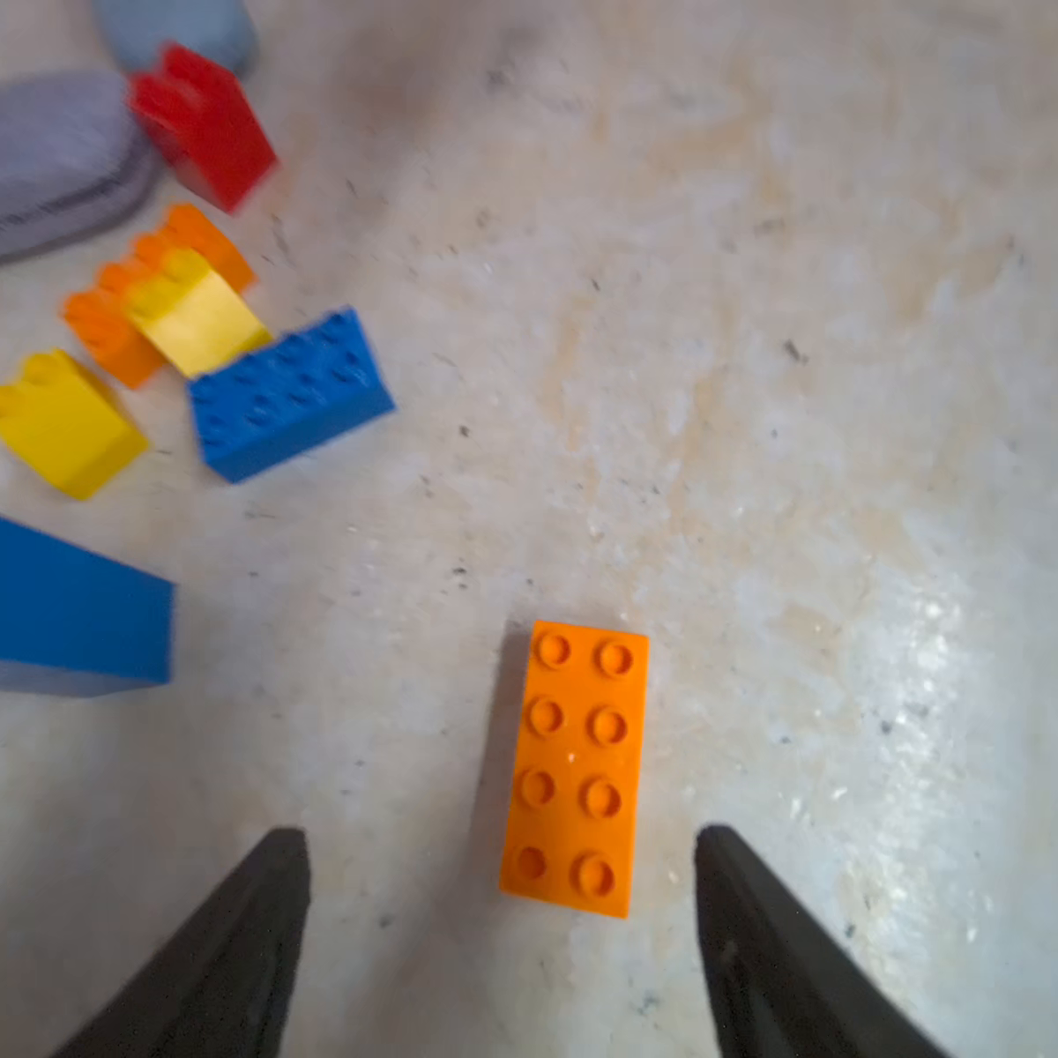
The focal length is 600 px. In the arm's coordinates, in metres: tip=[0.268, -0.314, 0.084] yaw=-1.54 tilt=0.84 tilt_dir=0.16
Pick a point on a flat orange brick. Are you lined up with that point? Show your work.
Flat orange brick: pixel (575, 770)
Going straight down, the gripper lands at: (527, 824)
Gap right in the image: about 0.012 m
Gap up in the image: about 0.012 m
Image right, in the arm's axes = (cos(yaw), sin(yaw)) = (cos(-1.54), sin(-1.54)) = (0.031, -1.000)
Image up, in the arm's axes = (-sin(yaw), cos(yaw)) = (1.000, 0.031)
Move = gap right * image right + gap up * image up = 0.012 * (0.031, -1.000) + 0.012 * (1.000, 0.031) = (0.012, -0.012) m
New position = tip + move = (0.268, -0.314) + (0.012, -0.012) = (0.280, -0.326) m
Distance to move = sqrt(0.012^2 + (-0.012)^2) = 0.017 m
Lined up (within 0.02 m)? 0.017 < 0.02, so yes
